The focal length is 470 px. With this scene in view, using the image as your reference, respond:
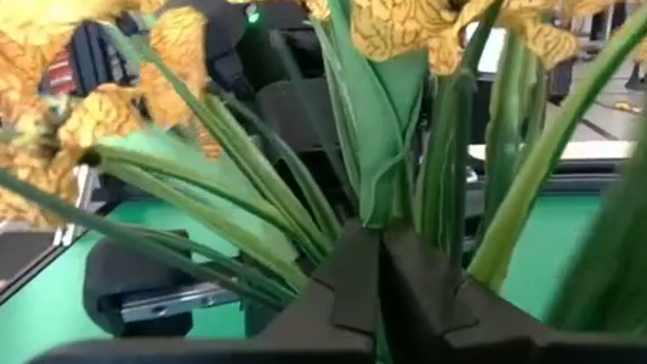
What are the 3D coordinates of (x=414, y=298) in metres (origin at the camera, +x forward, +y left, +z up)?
(0.071, -0.014, -0.018)

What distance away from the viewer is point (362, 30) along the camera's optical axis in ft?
0.327

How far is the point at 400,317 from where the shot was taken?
8.1 cm

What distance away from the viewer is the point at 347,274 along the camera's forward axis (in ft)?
0.250

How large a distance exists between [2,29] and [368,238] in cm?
10.7

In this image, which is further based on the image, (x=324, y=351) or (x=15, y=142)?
(x=15, y=142)

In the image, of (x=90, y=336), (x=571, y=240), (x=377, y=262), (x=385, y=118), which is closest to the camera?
(x=377, y=262)

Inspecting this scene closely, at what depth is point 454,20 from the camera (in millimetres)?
102

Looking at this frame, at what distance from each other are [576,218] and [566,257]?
0.264 ft

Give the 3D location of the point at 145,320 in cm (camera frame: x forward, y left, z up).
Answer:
(18.8, 7.2, -5.5)

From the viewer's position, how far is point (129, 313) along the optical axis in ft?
0.597

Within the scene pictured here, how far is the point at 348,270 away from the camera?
0.078 m

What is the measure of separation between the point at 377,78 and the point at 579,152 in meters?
0.617

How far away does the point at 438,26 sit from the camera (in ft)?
0.329

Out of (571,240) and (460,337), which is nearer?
(460,337)

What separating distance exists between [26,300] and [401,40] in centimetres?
45.1

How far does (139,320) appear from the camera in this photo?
0.186 m
